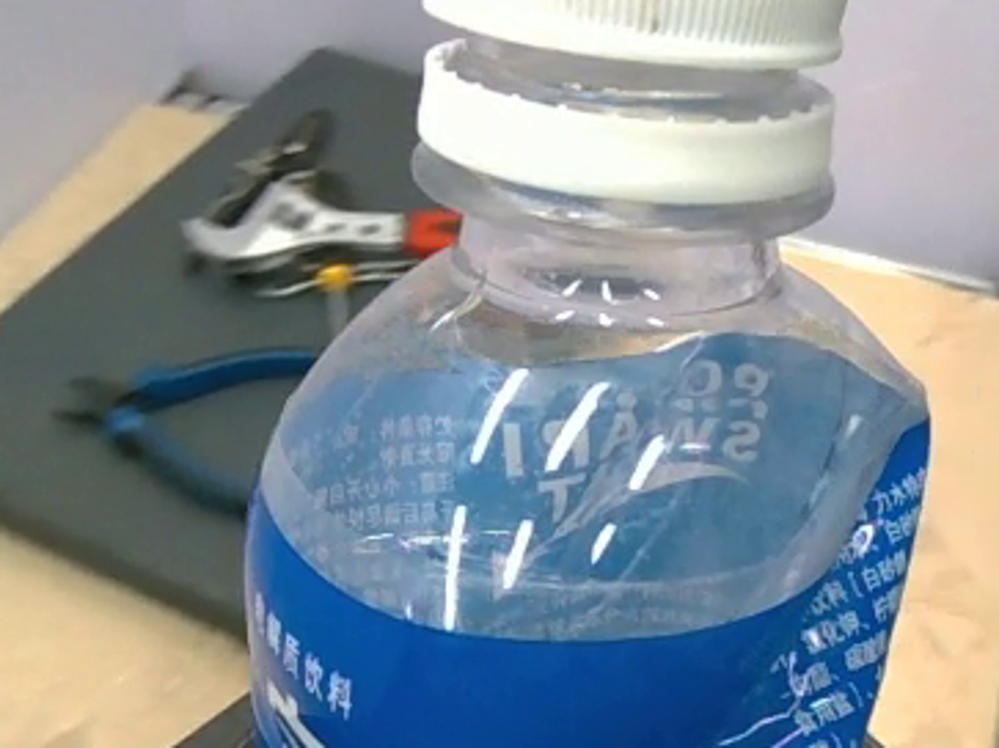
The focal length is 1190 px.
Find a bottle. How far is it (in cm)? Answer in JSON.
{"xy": [587, 501], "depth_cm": 8.4}
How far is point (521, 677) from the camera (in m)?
0.081
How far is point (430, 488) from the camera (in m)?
0.085
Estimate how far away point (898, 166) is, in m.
0.825
